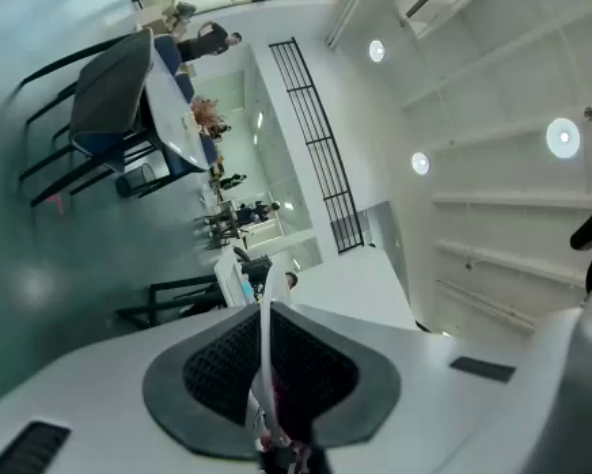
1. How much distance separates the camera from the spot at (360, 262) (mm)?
Maybe 4992 millimetres.
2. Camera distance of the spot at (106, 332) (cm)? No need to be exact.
82 centimetres or so.
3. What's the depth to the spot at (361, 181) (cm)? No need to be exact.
549 centimetres.
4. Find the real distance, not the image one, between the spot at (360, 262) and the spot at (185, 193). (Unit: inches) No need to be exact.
I'd say 163 inches.
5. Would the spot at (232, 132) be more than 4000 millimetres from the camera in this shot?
Yes
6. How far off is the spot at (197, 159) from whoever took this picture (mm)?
It's 1225 millimetres away.
